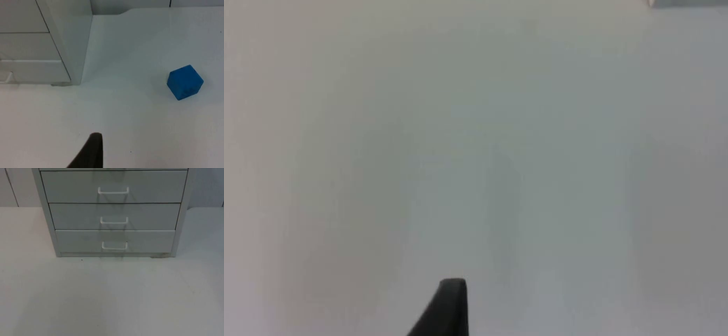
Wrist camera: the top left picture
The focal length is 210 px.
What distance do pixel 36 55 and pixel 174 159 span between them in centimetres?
33.9

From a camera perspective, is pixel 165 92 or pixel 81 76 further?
pixel 81 76

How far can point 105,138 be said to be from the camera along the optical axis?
17.40 inches

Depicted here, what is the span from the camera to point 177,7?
65.0 centimetres

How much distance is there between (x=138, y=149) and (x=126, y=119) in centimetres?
6.8

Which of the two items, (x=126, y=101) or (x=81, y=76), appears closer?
(x=126, y=101)

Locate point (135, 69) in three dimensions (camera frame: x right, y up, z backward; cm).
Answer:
(6.0, 5.3, -53.5)

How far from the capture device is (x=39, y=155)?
436 millimetres

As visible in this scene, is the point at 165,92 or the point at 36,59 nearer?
the point at 36,59

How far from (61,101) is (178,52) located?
31.8 cm

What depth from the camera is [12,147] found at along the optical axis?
1.477ft

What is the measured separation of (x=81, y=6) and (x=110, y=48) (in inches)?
5.03

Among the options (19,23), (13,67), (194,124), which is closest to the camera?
(19,23)

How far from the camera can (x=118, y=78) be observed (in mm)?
523

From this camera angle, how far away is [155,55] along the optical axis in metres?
0.554

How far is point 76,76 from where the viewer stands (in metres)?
0.493

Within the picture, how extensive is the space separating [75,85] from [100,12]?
11.54 inches

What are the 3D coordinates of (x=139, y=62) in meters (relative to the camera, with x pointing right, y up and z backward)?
(0.072, 0.071, -0.545)

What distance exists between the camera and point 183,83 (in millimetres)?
441

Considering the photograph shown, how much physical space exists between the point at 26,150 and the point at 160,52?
15.37 inches

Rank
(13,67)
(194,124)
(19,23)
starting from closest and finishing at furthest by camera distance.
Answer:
1. (19,23)
2. (194,124)
3. (13,67)

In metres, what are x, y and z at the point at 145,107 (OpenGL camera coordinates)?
(0.076, -0.040, -0.472)

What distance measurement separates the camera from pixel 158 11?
649mm
